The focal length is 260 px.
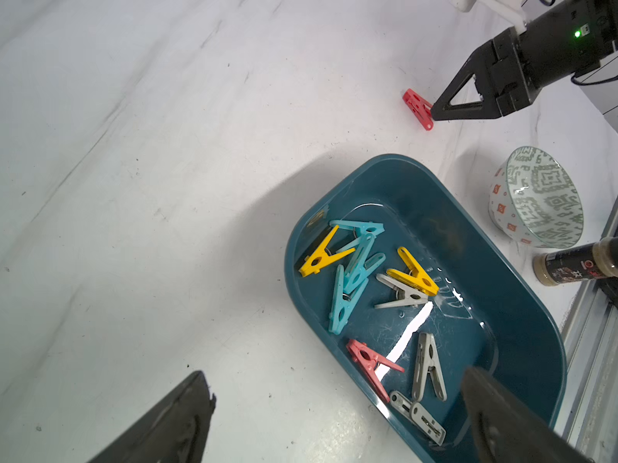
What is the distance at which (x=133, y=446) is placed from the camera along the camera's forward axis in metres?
0.07

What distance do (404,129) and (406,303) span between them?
0.663ft

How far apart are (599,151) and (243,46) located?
0.64 metres

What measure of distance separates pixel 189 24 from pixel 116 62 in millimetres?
81

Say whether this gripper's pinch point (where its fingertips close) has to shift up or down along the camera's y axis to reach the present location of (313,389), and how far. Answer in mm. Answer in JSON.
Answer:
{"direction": "down", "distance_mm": 71}

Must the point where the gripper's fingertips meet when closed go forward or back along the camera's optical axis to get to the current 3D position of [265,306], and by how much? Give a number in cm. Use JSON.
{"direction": "forward", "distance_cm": 12.6}

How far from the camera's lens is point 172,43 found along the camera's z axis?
262mm

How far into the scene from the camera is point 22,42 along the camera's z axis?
226 millimetres

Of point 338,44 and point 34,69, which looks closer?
point 34,69

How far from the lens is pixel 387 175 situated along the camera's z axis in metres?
0.25

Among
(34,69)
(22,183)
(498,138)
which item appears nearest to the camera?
(22,183)

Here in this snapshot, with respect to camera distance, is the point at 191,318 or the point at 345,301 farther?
the point at 345,301

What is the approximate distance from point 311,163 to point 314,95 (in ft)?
0.27

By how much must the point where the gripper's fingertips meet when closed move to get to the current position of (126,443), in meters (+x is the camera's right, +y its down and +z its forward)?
(-0.053, 0.001, -0.025)

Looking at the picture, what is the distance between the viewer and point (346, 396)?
0.22m

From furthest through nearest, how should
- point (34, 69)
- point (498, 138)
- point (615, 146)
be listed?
point (615, 146)
point (498, 138)
point (34, 69)

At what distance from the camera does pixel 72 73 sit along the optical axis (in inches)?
9.05

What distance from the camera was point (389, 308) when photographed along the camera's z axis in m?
0.25

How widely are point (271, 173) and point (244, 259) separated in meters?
0.08

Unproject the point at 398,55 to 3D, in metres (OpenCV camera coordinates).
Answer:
(0.125, -0.228, 0.351)

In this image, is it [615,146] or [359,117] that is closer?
[359,117]

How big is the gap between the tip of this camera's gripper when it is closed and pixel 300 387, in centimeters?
13.6

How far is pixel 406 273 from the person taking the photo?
0.859 ft

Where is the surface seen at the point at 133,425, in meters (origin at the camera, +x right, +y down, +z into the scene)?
(-0.049, 0.051, 0.076)

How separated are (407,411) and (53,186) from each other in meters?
0.33

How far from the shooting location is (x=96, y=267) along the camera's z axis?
0.650ft

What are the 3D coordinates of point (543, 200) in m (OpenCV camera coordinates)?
(0.311, -0.038, 0.323)
